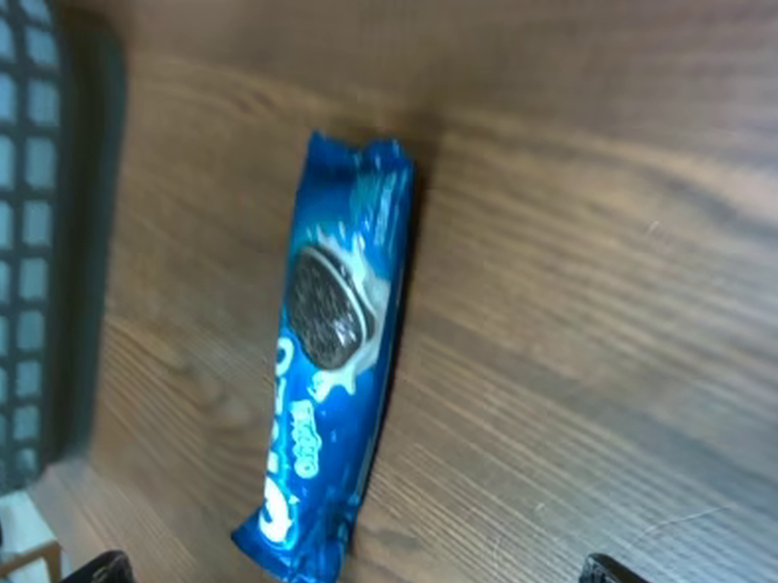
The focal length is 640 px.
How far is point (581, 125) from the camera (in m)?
0.194
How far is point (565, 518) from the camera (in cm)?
21.3
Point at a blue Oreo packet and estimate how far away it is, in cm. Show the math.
Pixel: (326, 376)
Opposite edges: (275, 359), (389, 380)
Apparent span = sqrt((389 - 275)^2 + (380 - 359)^2) = 116 px
Actual span ≈ 4.8 cm
Depth = focal length * actual span / apparent span = 640 * 4.8 / 116 = 26.5 cm
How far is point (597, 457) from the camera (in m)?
0.202
